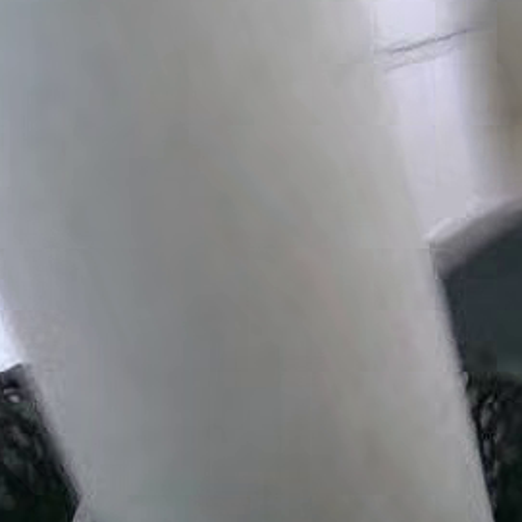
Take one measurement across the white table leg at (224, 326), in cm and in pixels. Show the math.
Physical size ≈ 3.1 cm
Endpoints: (45, 403), (422, 241)
Size in the image = √((422 - 45)² + (403 - 241)²) = 410 px
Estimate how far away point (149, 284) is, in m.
0.05
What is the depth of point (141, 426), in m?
0.06
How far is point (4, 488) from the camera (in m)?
0.07
